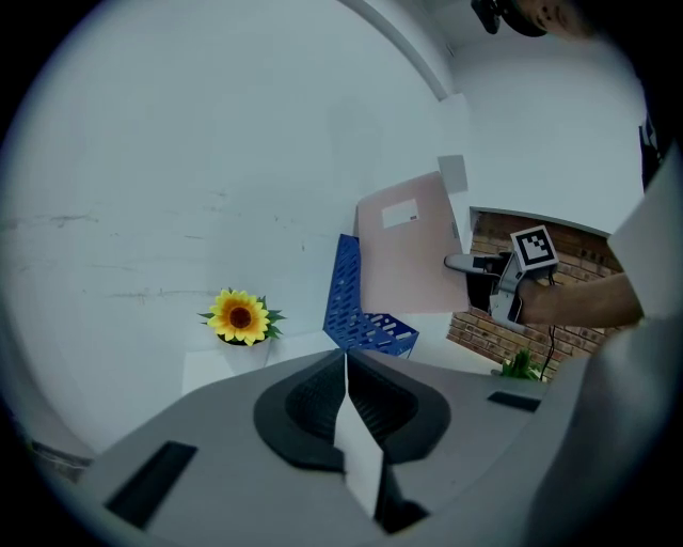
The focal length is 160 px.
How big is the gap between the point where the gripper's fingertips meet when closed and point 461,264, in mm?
256

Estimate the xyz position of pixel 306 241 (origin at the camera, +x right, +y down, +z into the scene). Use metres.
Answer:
(-0.088, -0.076, 0.399)

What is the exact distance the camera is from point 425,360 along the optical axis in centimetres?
42.0

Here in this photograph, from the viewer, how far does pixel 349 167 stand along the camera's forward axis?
41.5 cm

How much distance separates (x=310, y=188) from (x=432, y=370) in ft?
1.348

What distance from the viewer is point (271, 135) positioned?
27.5 centimetres

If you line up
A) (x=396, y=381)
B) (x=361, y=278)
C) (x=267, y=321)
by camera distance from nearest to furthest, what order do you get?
(x=396, y=381), (x=267, y=321), (x=361, y=278)

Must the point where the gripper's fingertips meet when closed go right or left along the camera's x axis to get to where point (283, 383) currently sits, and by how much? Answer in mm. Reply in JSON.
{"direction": "left", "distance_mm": 35}

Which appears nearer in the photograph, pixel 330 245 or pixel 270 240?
pixel 270 240

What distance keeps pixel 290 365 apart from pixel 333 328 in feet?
1.290

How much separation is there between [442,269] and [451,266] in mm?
22

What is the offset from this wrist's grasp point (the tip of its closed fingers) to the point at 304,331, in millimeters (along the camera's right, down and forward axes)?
(-118, 125, 350)

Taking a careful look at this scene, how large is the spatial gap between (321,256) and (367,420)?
1.272 ft

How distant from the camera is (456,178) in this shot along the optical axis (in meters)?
0.724

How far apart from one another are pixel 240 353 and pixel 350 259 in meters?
0.322

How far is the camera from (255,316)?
251mm

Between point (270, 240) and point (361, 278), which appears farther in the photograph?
point (361, 278)

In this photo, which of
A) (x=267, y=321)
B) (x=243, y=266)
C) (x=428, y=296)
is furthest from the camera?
(x=243, y=266)

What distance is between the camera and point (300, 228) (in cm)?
38.0

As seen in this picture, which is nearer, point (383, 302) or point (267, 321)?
point (267, 321)

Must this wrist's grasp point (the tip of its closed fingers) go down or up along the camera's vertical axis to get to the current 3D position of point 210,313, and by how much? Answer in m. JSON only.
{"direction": "down", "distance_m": 0.026}

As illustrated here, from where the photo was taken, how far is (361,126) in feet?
1.305

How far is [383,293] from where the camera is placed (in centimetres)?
35.6

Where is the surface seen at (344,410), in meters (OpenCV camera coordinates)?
(0.005, 0.259, 0.247)

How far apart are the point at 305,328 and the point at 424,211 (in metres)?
0.442

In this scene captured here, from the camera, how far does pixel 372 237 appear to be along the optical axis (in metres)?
0.401

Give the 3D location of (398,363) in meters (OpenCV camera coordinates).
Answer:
(0.032, 0.052, 0.082)
